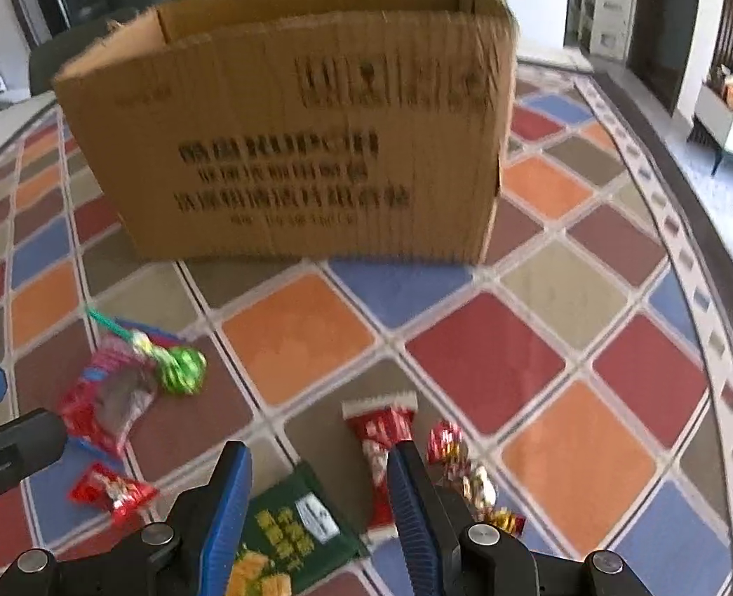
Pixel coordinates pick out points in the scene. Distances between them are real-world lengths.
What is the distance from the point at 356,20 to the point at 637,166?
32.5cm

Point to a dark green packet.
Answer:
(287,538)

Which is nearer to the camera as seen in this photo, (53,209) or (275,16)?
(275,16)

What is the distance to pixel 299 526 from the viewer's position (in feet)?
0.516

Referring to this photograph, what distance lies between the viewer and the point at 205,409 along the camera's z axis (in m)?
0.207

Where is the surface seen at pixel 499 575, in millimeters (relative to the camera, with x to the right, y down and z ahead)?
(25, 47, 62)

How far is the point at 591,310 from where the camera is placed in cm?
23.7

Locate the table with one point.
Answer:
(580, 385)

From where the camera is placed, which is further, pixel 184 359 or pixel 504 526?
pixel 184 359

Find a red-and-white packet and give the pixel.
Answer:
[379,450]

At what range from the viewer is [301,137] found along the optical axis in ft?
0.641

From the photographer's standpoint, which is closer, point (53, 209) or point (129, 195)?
point (129, 195)

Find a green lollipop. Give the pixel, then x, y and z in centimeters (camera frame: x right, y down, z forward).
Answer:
(179,368), at (-9.3, 3.5, 19.9)

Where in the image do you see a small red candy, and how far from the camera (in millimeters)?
[113,492], 162 millimeters

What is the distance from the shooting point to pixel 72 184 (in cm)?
37.5

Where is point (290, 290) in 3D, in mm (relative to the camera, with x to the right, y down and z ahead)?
(-45, -5, 256)

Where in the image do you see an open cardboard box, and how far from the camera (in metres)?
(299, 133), 0.193 metres

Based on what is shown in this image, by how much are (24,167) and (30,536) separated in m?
0.514

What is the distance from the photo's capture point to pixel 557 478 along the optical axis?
0.177 metres

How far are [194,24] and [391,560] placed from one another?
0.366m

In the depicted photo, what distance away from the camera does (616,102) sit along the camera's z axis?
437 millimetres

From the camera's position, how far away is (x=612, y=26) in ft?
8.085

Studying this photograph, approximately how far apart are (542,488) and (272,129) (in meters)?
0.209
